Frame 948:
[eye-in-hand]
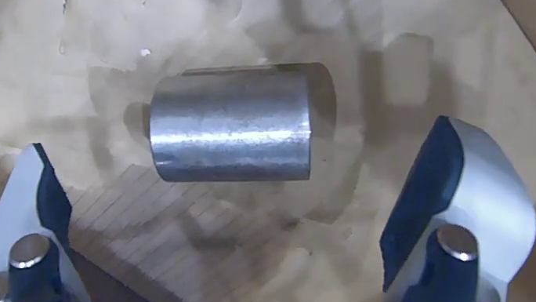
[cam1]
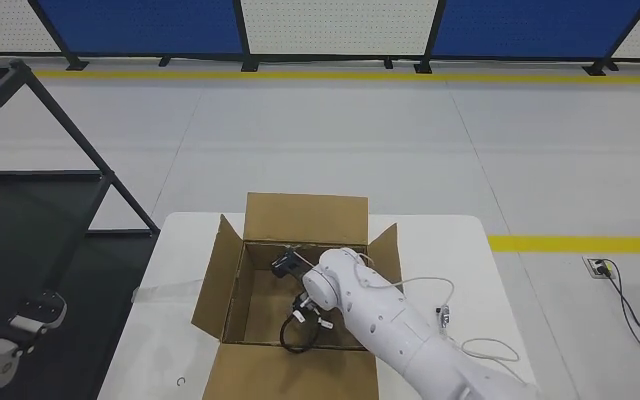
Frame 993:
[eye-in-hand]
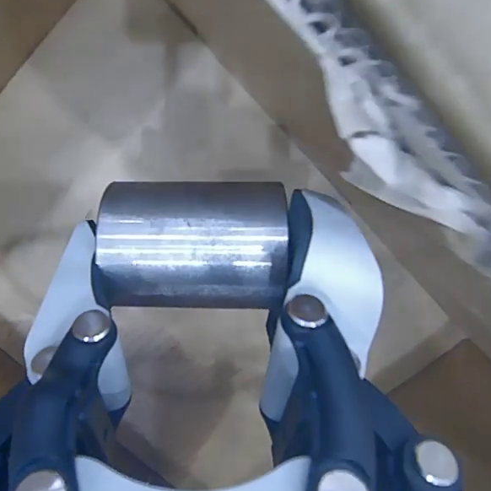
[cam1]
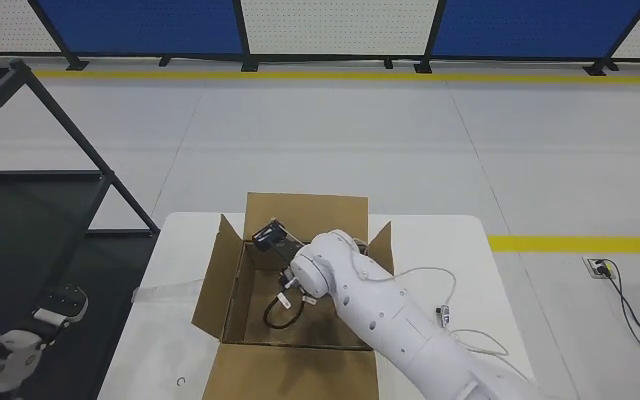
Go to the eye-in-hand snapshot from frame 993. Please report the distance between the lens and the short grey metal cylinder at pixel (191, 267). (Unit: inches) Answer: 4.3 inches
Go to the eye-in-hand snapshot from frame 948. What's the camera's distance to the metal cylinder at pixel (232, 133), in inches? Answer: 5.0 inches
